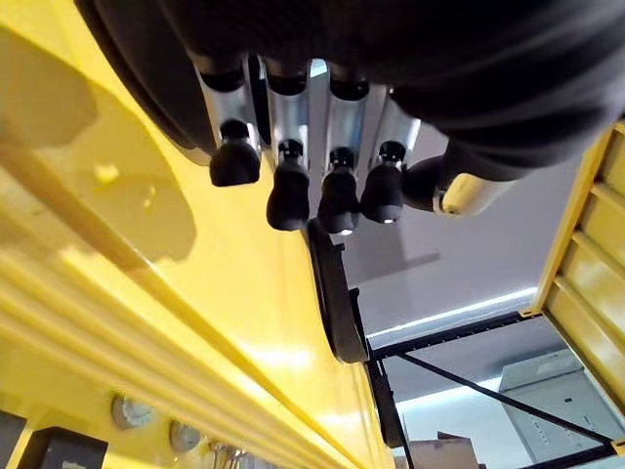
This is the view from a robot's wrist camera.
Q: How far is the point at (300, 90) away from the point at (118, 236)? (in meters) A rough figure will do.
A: Just about 0.08 meters.
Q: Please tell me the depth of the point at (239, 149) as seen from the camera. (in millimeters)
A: Somewhere near 110 millimeters.
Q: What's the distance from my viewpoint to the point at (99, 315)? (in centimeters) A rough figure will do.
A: I'd estimate 10 centimeters.
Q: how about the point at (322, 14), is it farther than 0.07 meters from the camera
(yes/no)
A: no
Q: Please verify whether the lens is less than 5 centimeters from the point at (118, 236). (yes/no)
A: no
